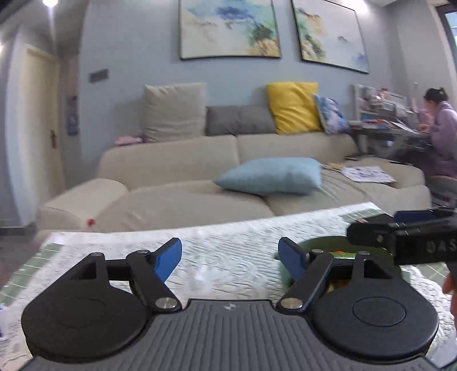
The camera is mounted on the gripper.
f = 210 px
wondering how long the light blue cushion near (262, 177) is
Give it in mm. 439
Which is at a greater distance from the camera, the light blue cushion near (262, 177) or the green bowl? light blue cushion
